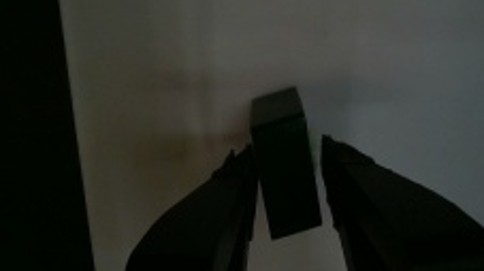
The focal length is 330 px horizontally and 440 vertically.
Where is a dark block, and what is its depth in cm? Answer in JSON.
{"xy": [284, 167], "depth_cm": 12.3}
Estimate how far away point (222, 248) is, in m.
0.081
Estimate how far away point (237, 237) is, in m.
0.109
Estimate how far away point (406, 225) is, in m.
0.079
